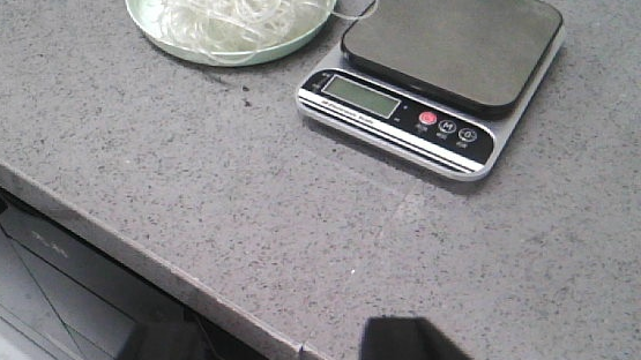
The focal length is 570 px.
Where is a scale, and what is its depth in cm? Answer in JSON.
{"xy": [431, 80], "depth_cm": 40.3}
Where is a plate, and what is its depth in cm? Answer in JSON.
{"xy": [144, 10], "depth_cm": 49.5}
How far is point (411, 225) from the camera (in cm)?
37.0
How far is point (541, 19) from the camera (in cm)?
44.5
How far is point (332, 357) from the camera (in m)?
0.316
